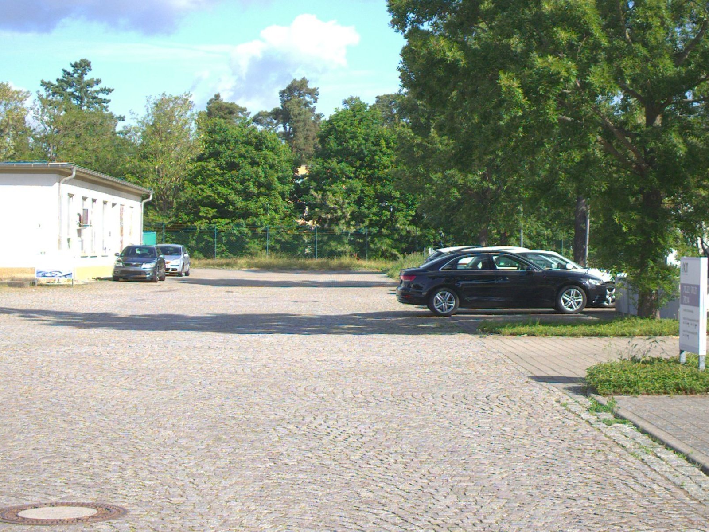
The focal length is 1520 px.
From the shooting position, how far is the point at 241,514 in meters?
8.83

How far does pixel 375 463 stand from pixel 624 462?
1.79m

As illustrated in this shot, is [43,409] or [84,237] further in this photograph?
[84,237]

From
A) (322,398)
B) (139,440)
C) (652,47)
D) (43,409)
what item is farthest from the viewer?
(652,47)

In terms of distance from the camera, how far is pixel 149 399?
50.0 feet

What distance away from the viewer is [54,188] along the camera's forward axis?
5374cm

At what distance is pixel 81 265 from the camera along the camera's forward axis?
172ft

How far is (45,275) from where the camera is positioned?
2117 inches

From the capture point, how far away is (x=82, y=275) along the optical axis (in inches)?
2064

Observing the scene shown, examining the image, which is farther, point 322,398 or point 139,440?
point 322,398

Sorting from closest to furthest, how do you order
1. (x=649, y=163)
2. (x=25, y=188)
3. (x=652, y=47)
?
(x=652, y=47), (x=649, y=163), (x=25, y=188)

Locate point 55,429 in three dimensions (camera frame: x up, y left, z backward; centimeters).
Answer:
(-138, 253, -1285)

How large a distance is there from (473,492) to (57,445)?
3804 millimetres

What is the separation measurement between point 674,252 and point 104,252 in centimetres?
3882

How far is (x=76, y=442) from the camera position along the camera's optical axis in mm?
12001

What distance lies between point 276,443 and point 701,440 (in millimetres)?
3340

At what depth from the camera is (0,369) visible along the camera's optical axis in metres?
18.7

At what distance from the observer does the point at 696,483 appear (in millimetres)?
10172

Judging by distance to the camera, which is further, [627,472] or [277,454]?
[277,454]

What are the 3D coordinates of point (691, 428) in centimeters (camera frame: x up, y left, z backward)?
(-135, -282, -1275)

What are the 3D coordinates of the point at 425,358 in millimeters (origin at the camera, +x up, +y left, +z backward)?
(-1265, -977, -20859)

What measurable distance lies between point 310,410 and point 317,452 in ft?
9.58

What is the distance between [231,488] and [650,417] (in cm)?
511
